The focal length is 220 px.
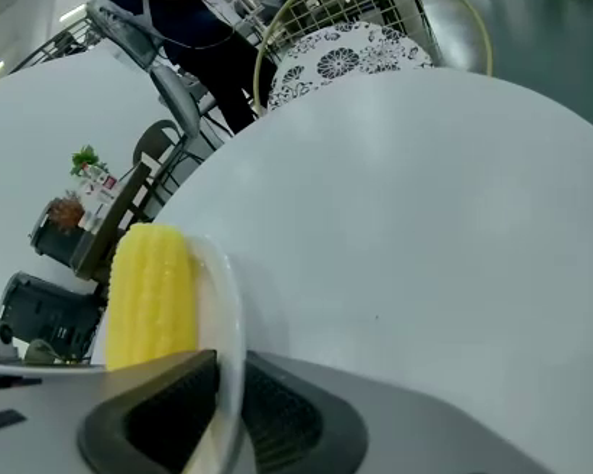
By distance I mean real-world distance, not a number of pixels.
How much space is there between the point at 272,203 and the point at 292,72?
54.0 cm

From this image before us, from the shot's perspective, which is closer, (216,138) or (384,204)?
(384,204)

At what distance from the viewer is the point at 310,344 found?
0.354ft

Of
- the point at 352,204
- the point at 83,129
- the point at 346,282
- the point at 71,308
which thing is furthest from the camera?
the point at 83,129

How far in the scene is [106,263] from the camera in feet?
2.426

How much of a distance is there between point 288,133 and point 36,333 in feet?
8.169

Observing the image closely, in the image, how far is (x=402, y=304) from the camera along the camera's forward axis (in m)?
0.099

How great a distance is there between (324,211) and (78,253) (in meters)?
1.461

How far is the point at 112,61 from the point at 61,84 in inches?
35.95

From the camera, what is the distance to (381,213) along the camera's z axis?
0.127 metres

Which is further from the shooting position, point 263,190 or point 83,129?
point 83,129

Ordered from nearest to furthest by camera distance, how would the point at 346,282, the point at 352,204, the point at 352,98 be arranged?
the point at 346,282 → the point at 352,204 → the point at 352,98

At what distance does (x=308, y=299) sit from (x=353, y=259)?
0.033 m

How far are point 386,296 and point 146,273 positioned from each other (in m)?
0.128

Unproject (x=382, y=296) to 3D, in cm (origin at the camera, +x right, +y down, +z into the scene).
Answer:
(4.2, 2.8, 10.5)

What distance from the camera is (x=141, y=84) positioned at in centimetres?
234.8

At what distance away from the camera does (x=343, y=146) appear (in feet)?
0.539

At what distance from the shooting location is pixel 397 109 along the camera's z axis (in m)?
0.153

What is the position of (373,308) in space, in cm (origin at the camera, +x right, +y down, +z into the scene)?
(3.8, 3.3, 10.4)

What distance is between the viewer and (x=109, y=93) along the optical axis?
1943 mm

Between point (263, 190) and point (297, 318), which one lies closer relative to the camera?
point (297, 318)

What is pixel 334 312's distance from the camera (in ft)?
0.365

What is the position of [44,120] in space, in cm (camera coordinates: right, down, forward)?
(-272.4, -146.5, 126.3)
